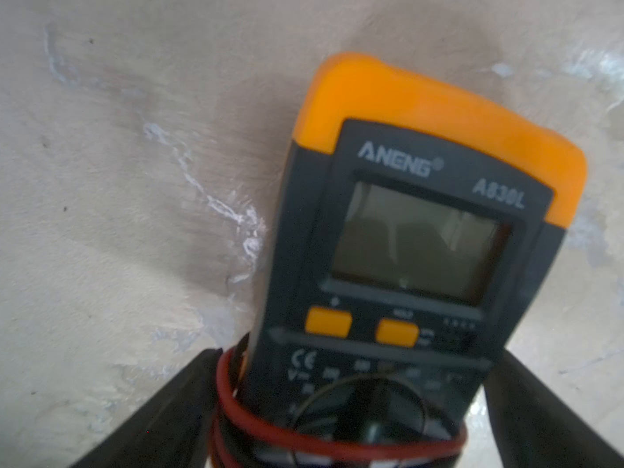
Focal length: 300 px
### Is the multimeter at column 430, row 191 less than 15 centimetres from where the fingers end? Return JSON.
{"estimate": true}

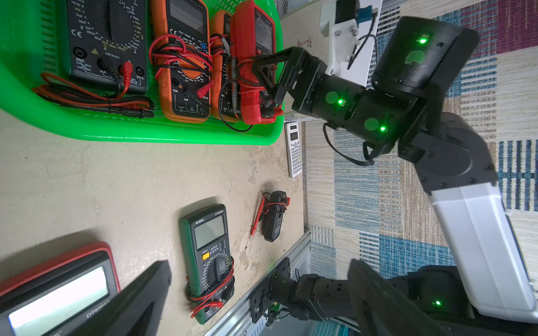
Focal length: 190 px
### Is the dark green multimeter at column 202, row 226 less than 17 centimetres from where the fingers end? Return JSON.
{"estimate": false}

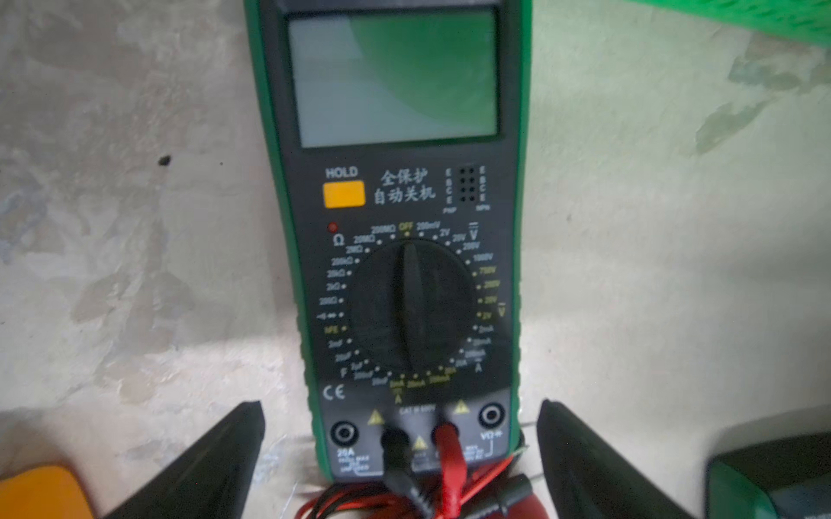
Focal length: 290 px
### Is the green multimeter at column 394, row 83 less than 5 centimetres from where the fingers end? Return JSON.
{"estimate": false}

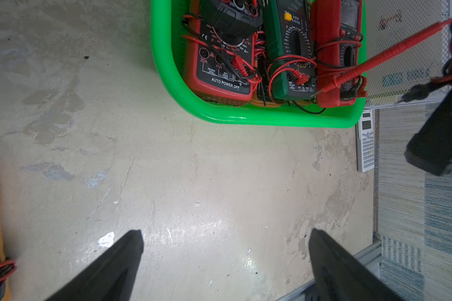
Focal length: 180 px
### Is the red-edged multimeter at column 337, row 6 less than 50 centimetres from where the fingers end? Return JSON.
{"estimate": true}

